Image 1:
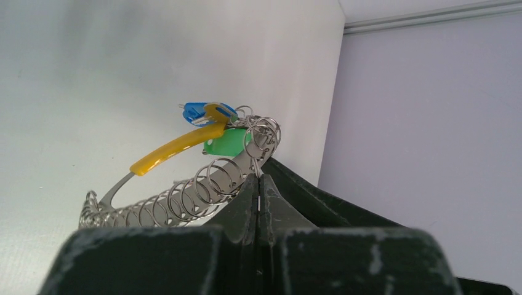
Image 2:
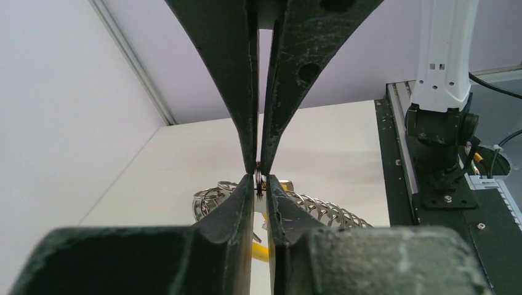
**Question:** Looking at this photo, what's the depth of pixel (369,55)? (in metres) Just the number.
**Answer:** 0.679

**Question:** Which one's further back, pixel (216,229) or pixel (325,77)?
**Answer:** pixel (325,77)

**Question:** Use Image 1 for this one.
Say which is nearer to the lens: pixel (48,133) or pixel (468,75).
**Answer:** pixel (48,133)

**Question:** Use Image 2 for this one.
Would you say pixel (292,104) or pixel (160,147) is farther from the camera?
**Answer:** pixel (160,147)

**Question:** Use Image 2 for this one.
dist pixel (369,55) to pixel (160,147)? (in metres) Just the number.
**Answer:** 0.653

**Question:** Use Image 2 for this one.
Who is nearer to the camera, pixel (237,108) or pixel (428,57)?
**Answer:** pixel (237,108)

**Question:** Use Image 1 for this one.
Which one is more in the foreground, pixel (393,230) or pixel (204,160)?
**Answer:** pixel (393,230)

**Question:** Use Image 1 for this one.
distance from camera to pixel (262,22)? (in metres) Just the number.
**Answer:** 0.485

